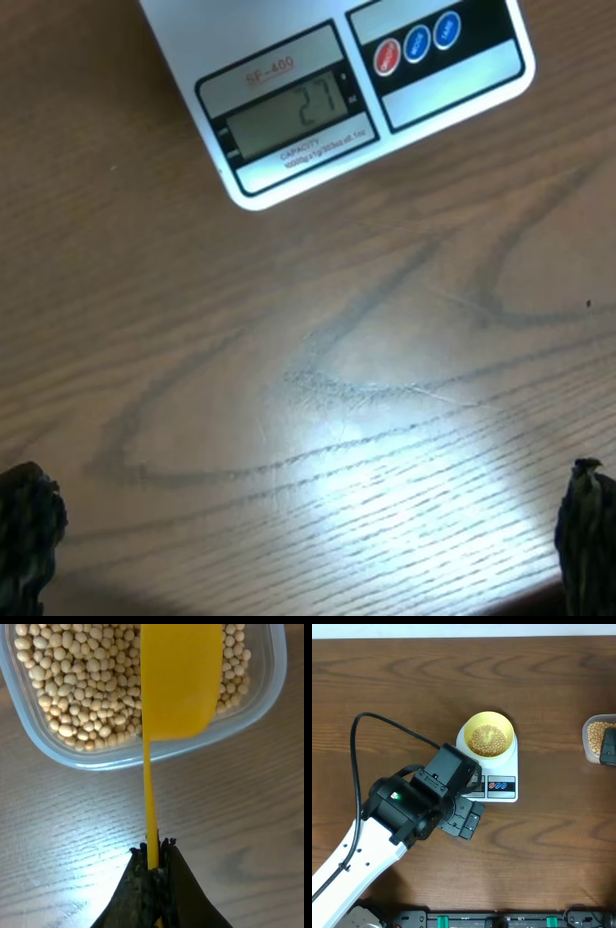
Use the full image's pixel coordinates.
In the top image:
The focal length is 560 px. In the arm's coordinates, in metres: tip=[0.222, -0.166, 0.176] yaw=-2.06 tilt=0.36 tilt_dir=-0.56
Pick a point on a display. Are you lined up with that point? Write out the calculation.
Display: pixel (284, 118)
Going straight down, the gripper lands at: (303, 341)
Gap right in the image ≈ -0.009 m
Gap up in the image ≈ 0.104 m
Image right, in the arm's axes = (cos(yaw), sin(yaw)) = (cos(-2.06), sin(-2.06)) = (-0.470, -0.883)
Image up, in the arm's axes = (-sin(yaw), cos(yaw)) = (0.883, -0.470)
Move = gap right * image right + gap up * image up = -0.009 * (-0.470, -0.883) + 0.104 * (0.883, -0.470) = (0.096, -0.041) m
Goal = tip + move = (0.222, -0.166) + (0.096, -0.041) = (0.318, -0.207) m
Length of the move = sqrt(0.096^2 + (-0.041)^2) = 0.104 m
Lined up (within 0.02 m)? 0.104 >= 0.02, so no
